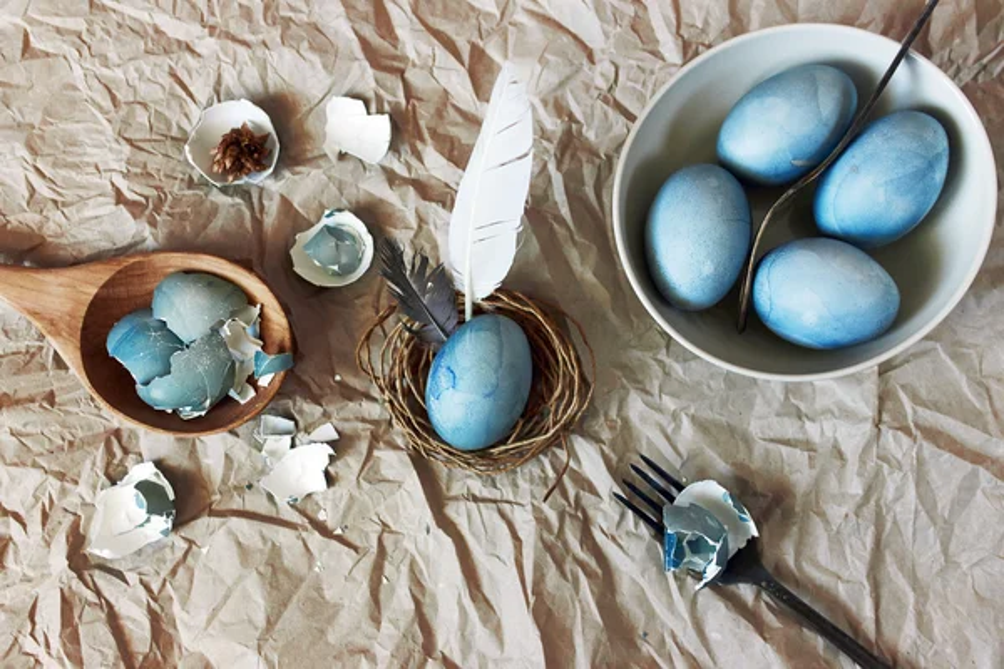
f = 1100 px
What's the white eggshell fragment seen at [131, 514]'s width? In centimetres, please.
3.2 cm

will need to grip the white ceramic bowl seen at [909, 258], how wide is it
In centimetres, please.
15.2 cm

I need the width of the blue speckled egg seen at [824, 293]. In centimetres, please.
4.1 cm

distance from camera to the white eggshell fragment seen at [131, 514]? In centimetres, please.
47.1 cm

